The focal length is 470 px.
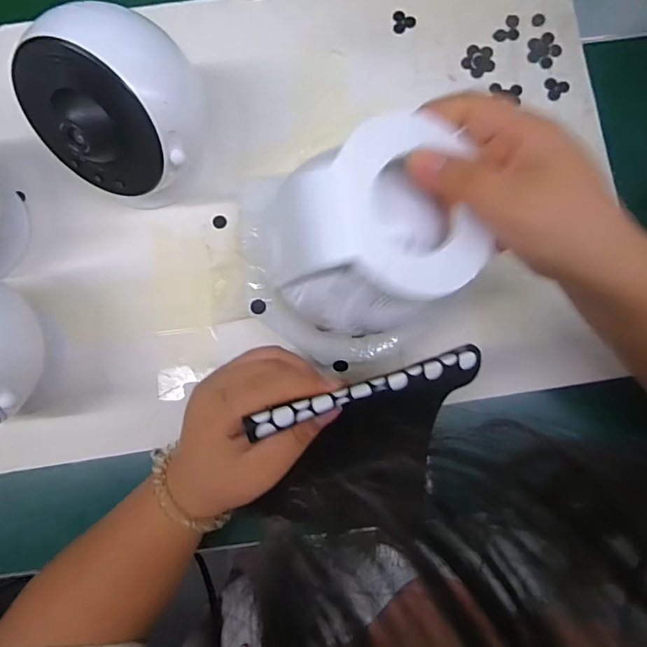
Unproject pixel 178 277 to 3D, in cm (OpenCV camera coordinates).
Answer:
(-10.9, -3.5, 35.5)

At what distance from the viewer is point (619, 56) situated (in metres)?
0.46

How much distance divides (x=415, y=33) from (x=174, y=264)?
268 mm

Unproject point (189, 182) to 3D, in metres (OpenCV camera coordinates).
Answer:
(-0.105, -0.110, 0.367)

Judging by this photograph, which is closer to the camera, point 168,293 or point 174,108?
point 174,108

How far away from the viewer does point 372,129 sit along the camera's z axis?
0.21 m

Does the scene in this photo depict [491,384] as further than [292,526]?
No

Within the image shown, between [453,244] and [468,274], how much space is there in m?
0.02

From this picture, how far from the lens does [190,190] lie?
14.38 inches

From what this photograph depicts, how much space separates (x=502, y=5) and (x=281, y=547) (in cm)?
50.0

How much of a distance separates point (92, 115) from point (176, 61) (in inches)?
2.61

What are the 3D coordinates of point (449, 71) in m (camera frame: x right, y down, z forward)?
(0.100, -0.202, 0.376)

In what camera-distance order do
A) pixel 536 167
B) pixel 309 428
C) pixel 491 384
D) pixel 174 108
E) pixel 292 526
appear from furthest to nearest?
1. pixel 292 526
2. pixel 491 384
3. pixel 174 108
4. pixel 309 428
5. pixel 536 167

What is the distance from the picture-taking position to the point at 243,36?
1.232 feet

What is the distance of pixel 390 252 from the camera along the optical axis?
0.21m

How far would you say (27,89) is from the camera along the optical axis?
28.1cm

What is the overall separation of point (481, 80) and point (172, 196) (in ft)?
0.86

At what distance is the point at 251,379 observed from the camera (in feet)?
0.77

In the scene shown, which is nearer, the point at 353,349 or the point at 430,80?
the point at 353,349

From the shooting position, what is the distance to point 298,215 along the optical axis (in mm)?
219

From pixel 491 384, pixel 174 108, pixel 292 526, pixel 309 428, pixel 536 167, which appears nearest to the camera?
pixel 536 167

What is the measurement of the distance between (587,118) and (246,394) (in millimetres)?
345

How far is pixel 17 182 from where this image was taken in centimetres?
36.6
